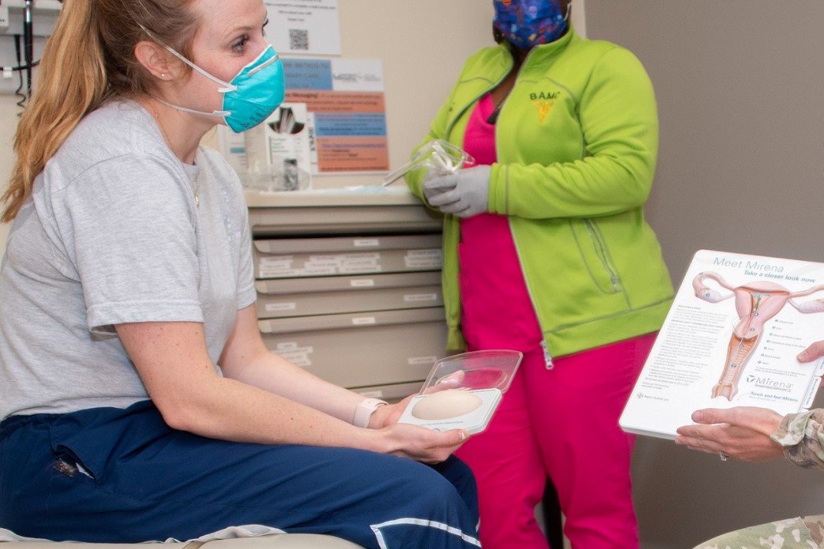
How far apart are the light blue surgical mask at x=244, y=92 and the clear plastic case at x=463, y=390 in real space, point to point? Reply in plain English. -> A string stretched from the light blue surgical mask at x=244, y=92 to the clear plastic case at x=463, y=390 would measure 1.7 ft.
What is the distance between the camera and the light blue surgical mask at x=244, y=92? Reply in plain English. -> The light blue surgical mask at x=244, y=92 is at a depth of 6.9 ft.
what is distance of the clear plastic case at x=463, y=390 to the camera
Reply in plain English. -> Looking through the camera, the clear plastic case at x=463, y=390 is about 6.9 ft away.
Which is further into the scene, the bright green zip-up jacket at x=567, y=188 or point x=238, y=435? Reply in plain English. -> As for the bright green zip-up jacket at x=567, y=188 and point x=238, y=435, the farther away is the bright green zip-up jacket at x=567, y=188.
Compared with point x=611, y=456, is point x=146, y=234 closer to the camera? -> yes
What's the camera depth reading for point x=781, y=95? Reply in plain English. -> The distance between the lens and point x=781, y=95 is 10.3 ft.
